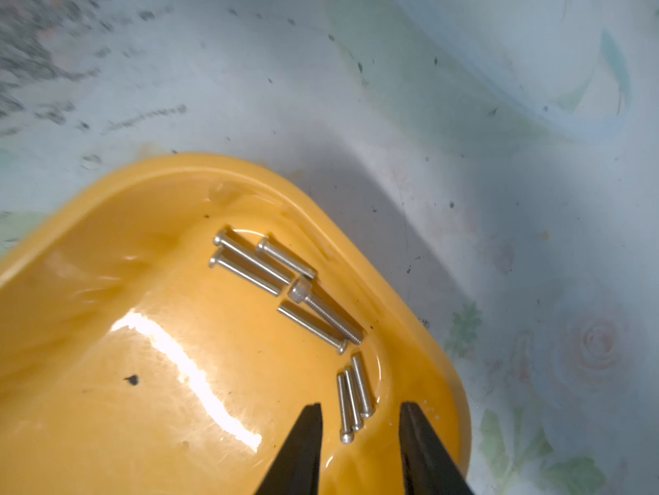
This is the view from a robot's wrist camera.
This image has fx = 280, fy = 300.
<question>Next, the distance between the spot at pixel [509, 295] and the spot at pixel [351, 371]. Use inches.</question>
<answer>around 4.6 in</answer>
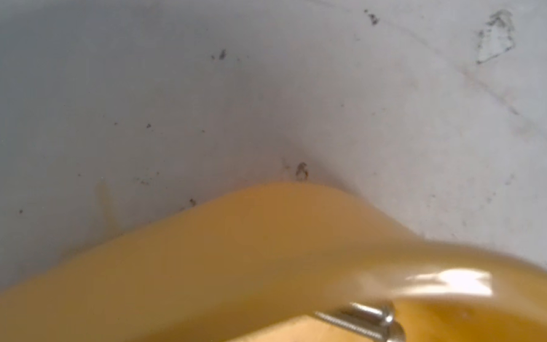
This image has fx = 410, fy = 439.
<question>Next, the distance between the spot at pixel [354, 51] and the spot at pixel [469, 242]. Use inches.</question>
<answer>around 2.5 in</answer>
